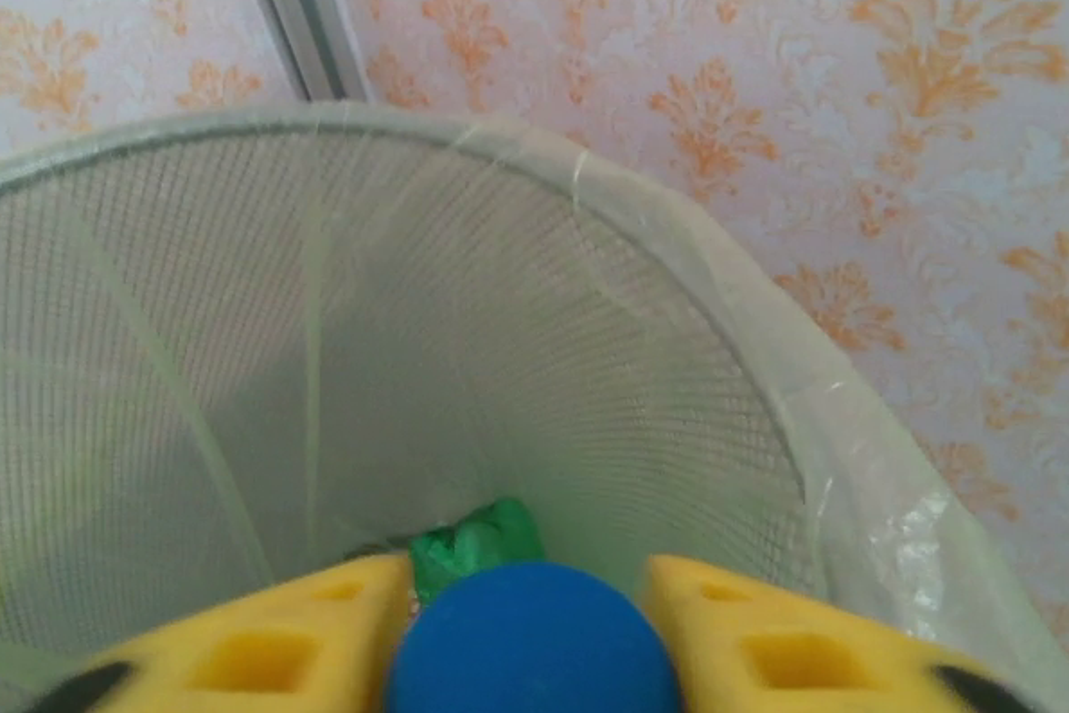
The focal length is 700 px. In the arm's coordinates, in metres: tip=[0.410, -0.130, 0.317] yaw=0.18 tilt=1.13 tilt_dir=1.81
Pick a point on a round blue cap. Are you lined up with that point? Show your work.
Round blue cap: at (532, 692)
Going straight down, the gripper lands at: (532, 590)
Error right in the picture ≈ 0.002 m
Error up in the picture ≈ -0.018 m
Picture right, in the arm's axes = (cos(yaw), sin(yaw)) = (cos(0.18), sin(0.18)) = (0.984, 0.179)
Picture up, in the arm's axes = (-sin(yaw), cos(yaw)) = (-0.179, 0.984)
Move = error right × picture right + error up × picture up = 0.002 × (0.984, 0.179) + (-0.018) × (-0.179, 0.984) = (0.005, -0.017) m
Goal = tip + move = (0.410, -0.130) + (0.005, -0.017) = (0.415, -0.147) m
Length of the move = √(0.005² + (-0.017)²) = 0.018 m
Lined up (within 0.02 m)? 0.018 < 0.02, so yes
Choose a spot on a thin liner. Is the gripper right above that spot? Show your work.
Thin liner: at (811, 440)
Going straight down, the gripper lands at: (532, 590)
Error right in the picture ≈ 0.043 m
Error up in the picture ≈ 0.022 m
Picture right, in the arm's axes = (cos(yaw), sin(yaw)) = (cos(0.18), sin(0.18)) = (0.984, 0.179)
Picture up, in the arm's axes = (-sin(yaw), cos(yaw)) = (-0.179, 0.984)
Move = error right × picture right + error up × picture up = 0.043 × (0.984, 0.179) + 0.022 × (-0.179, 0.984) = (0.038, 0.029) m
Goal = tip + move = (0.410, -0.130) + (0.038, 0.029) = (0.448, -0.101) m
Length of the move = √(0.038² + 0.029²) = 0.048 m
Lined up (within 0.02 m)? 0.048 ≥ 0.02, so no
